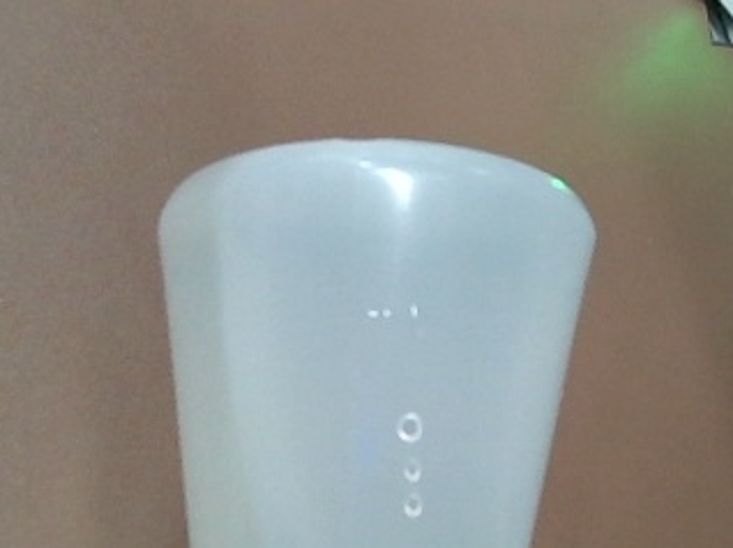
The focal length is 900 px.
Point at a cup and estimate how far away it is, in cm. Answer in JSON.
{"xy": [372, 295], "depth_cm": 13.4}
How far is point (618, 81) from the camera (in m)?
0.510
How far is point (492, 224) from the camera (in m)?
0.143
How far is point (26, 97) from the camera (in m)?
0.343
